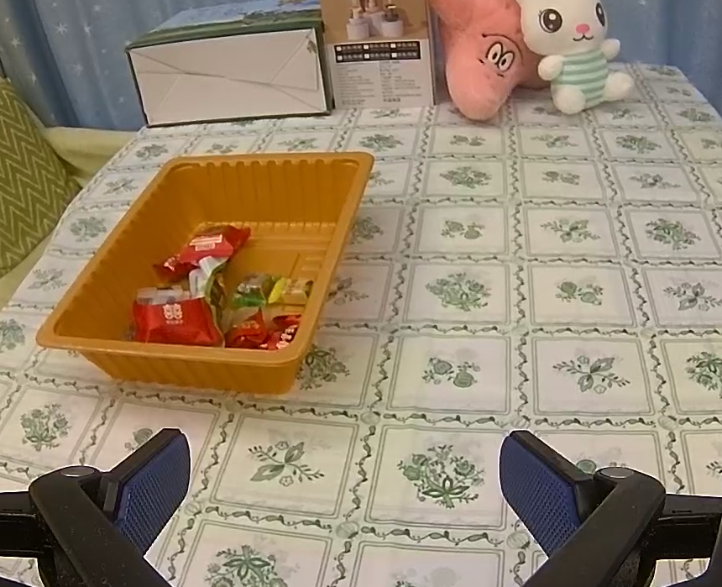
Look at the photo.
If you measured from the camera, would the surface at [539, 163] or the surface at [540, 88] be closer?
The surface at [539, 163].

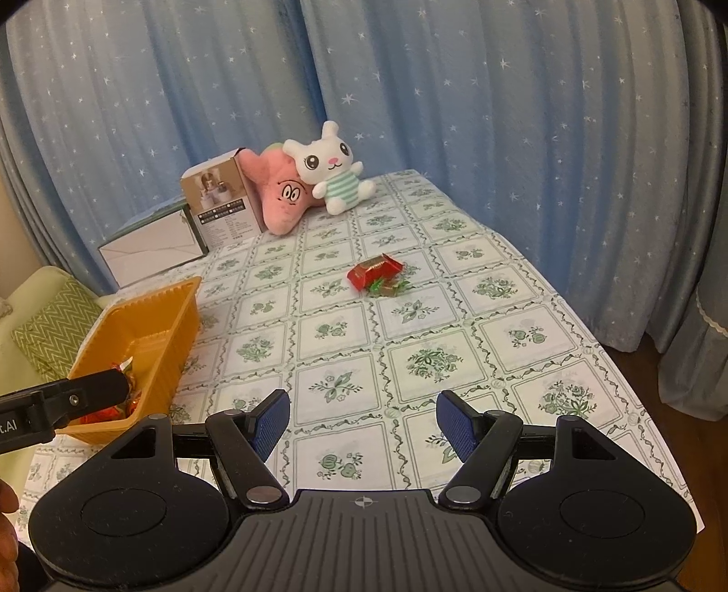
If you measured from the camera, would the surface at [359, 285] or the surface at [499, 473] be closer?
The surface at [499, 473].

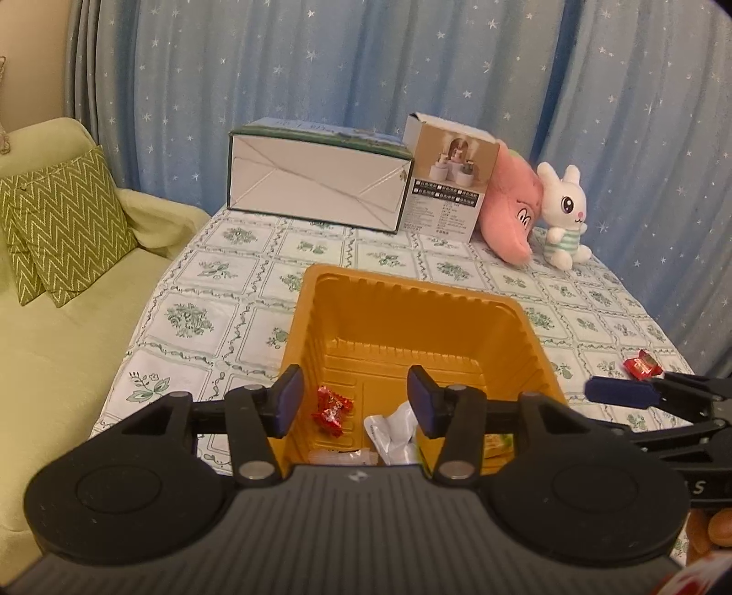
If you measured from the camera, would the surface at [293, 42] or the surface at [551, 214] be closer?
The surface at [551, 214].

